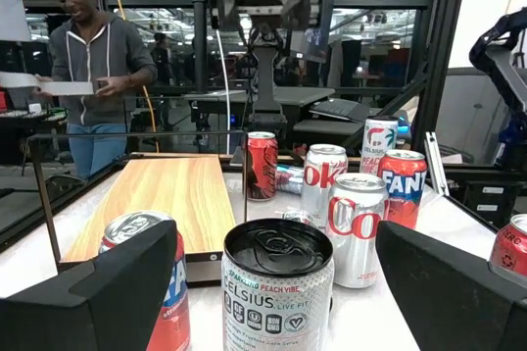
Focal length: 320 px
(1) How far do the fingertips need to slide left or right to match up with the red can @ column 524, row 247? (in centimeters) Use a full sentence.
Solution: Seen from the wrist camera, the red can @ column 524, row 247 is offset from the fingertips by 20.4 centimeters to the right.
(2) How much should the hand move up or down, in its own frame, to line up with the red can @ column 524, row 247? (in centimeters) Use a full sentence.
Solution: The up/down move of the end effector in its own frame that lines it up with the red can @ column 524, row 247 is 7.7 centimeters down.
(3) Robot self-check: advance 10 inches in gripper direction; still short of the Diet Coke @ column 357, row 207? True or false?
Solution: false
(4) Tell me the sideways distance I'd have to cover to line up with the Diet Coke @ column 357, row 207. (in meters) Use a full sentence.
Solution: Lining my fingers up with the Diet Coke @ column 357, row 207 takes a sideways move of 0.102 meters to the right.
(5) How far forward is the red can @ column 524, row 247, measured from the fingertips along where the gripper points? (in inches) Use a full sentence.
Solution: The remaining forward travel before the fingers are even with the red can @ column 524, row 247 is 4.4 inches.
